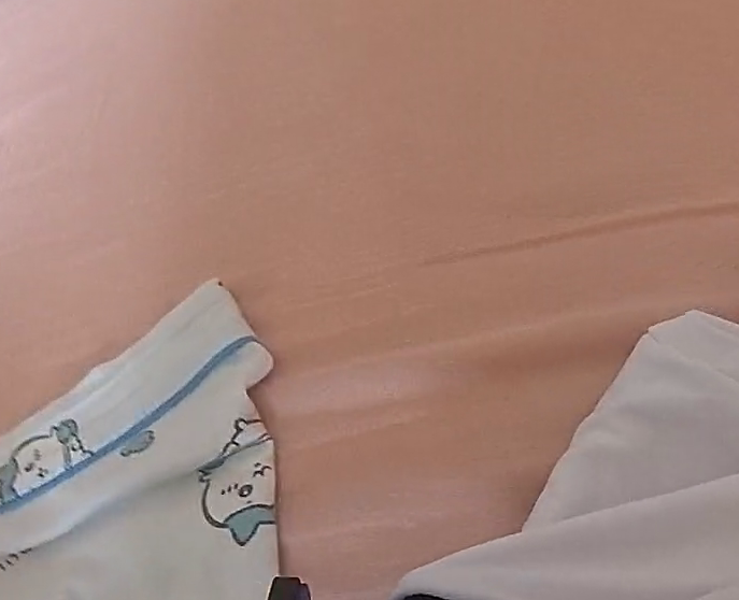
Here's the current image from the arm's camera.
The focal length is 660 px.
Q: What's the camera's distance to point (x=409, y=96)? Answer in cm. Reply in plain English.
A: It's about 26 cm away.
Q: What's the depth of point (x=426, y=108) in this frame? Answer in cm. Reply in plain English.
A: That's 25 cm.
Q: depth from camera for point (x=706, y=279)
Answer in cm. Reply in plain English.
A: Close to 18 cm.
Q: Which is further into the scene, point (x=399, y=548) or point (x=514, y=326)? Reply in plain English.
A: I think point (x=514, y=326).
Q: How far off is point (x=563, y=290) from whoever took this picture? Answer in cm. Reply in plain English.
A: Estimated at 19 cm.
